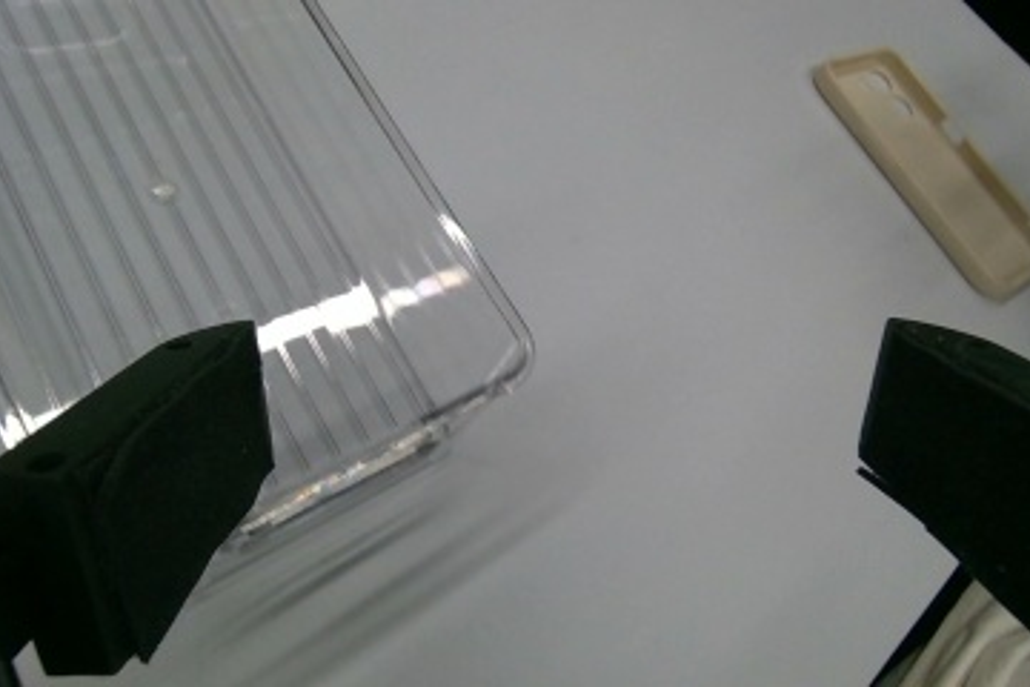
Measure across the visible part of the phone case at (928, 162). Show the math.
Real size ≈ 17.3 cm
Endpoints: (841, 57), (1029, 284)
Size in pixels = √((1029 − 841)² + (284 − 57)²) = 295 px
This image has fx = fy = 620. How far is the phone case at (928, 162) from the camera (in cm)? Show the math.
Depth = focal length × real size ÷ size in pixels = 620 × 17.3 ÷ 295 = 36.4 cm
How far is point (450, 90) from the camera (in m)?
0.28
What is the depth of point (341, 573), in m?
0.18
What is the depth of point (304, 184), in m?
0.23
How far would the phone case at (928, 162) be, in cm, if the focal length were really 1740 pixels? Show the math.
Depth = focal length × real size ÷ size in pixels = 1740 × 17.3 ÷ 295 = 102.0 cm
